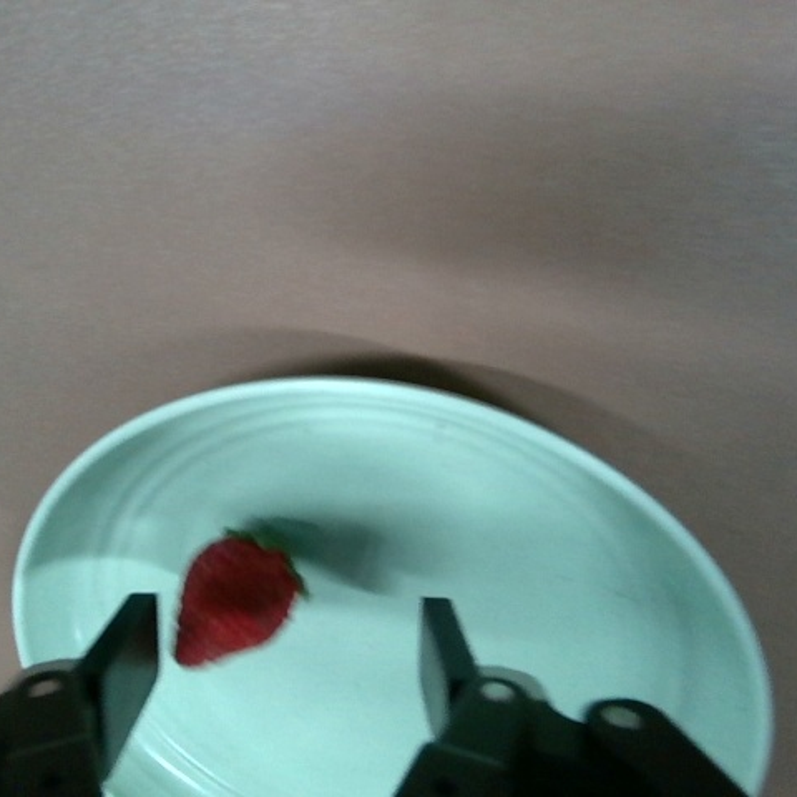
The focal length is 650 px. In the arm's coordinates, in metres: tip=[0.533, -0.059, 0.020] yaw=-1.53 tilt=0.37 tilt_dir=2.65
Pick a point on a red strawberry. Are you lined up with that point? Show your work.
Red strawberry: at (244, 585)
Where the gripper would land: (308, 589)
Offset right in the image ≈ -0.008 m
Offset up in the image ≈ 0.022 m
Image right, in the arm's axes = (cos(yaw), sin(yaw)) = (cos(-1.53), sin(-1.53)) = (0.041, -0.999)
Image up, in the arm's axes = (-sin(yaw), cos(yaw)) = (0.999, 0.041)
Move = offset right * image right + offset up * image up = -0.008 * (0.041, -0.999) + 0.022 * (0.999, 0.041) = (0.022, 0.009) m
Goal = tip + move = (0.533, -0.059) + (0.022, 0.009) = (0.555, -0.050) m
Distance to move = sqrt(0.022^2 + 0.009^2) = 0.024 m
Lined up (within 0.02 m)? 0.024 >= 0.02, so no
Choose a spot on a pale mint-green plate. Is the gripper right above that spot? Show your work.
Pale mint-green plate: at (410, 490)
Where the gripper would land: (308, 589)
Offset right in the image ≈ 0.029 m
Offset up in the image ≈ 0.037 m
Image right, in the arm's axes = (cos(yaw), sin(yaw)) = (cos(-1.53), sin(-1.53)) = (0.041, -0.999)
Image up, in the arm's axes = (-sin(yaw), cos(yaw)) = (0.999, 0.041)
Move = offset right * image right + offset up * image up = 0.029 * (0.041, -0.999) + 0.037 * (0.999, 0.041) = (0.038, -0.027) m
Goal = tip + move = (0.533, -0.059) + (0.038, -0.027) = (0.571, -0.086) m
Distance to move = sqrt(0.038^2 + (-0.027)^2) = 0.047 m
Lined up (within 0.02 m)? 0.047 >= 0.02, so no
